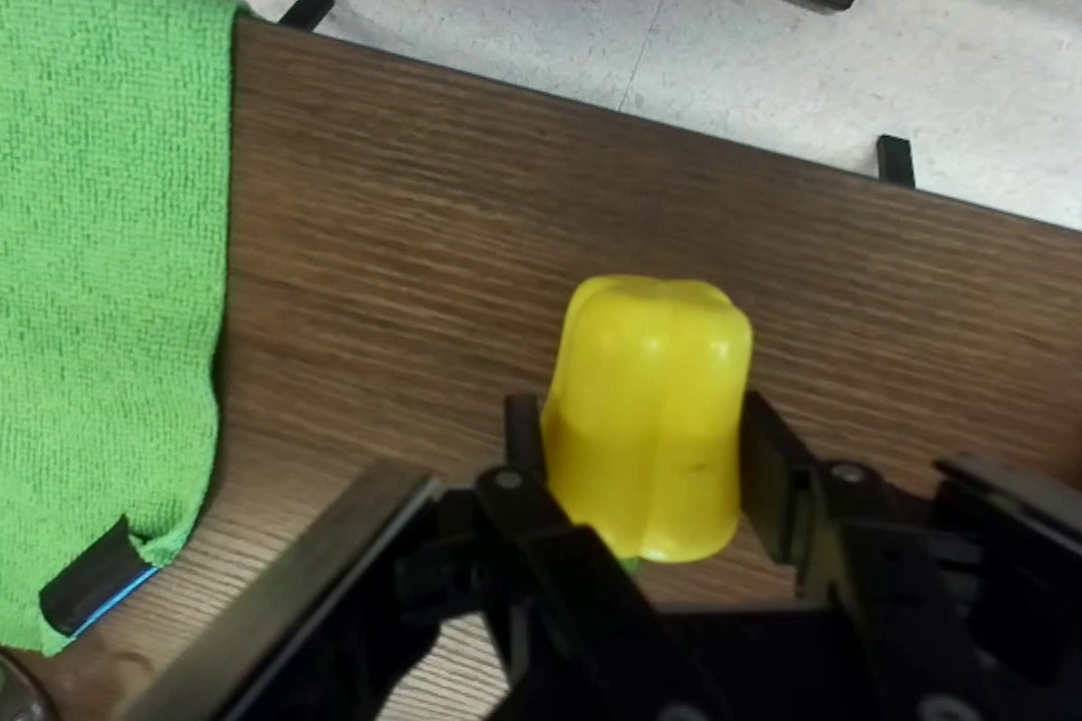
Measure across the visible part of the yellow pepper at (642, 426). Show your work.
True span ≈ 6.0 cm
Edges: (633, 556), (654, 279)
Span in the image = √((654 - 633)² + (556 - 279)²) = 278 px
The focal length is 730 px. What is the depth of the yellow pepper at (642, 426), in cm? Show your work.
Distance = focal length · true span / span in the image = 730 · 6.0 / 278 = 15.8 cm
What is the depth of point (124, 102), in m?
0.201
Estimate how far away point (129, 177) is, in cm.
20.7
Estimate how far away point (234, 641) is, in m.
0.086
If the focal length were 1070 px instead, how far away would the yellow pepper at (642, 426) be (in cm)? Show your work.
Distance = focal length · true span / span in the image = 1070 · 6.0 / 278 = 23.1 cm
